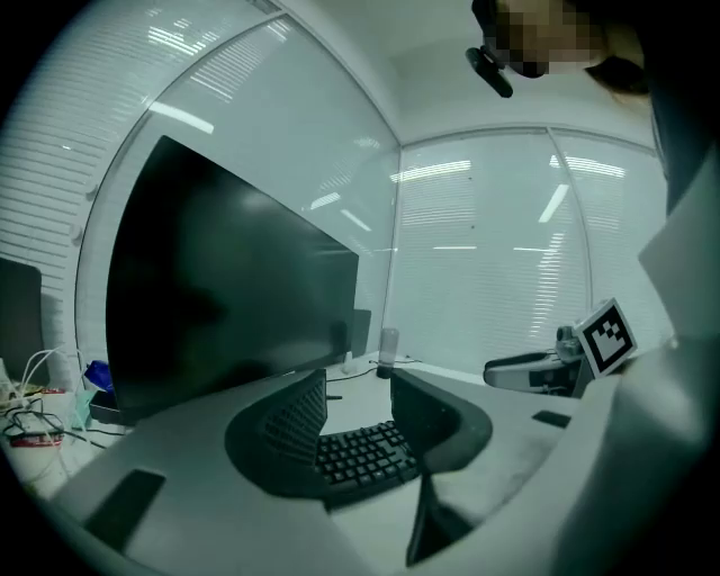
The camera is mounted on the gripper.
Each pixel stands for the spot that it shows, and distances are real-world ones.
distance the spot at pixel (270, 341) to the spot at pixel (304, 385):
26.6 cm.
farther one between the spot at pixel (405, 286) and the spot at pixel (246, 268):
The spot at pixel (405, 286).
camera-to-spot at pixel (388, 354) distance:
63.0 cm.
